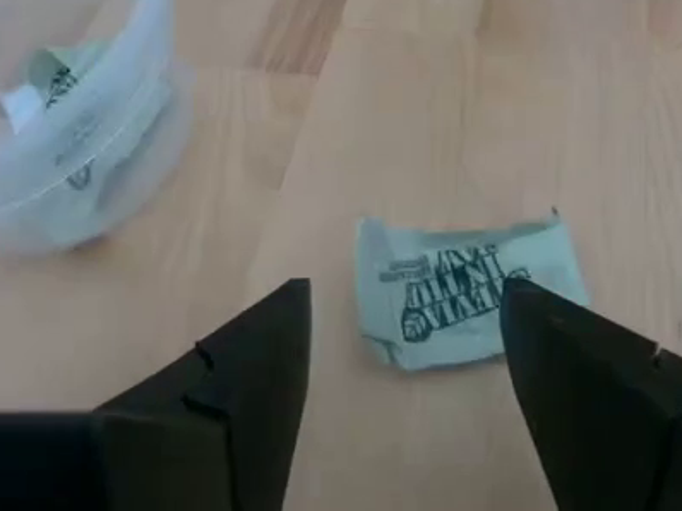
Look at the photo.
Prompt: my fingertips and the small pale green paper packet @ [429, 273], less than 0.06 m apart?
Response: Yes

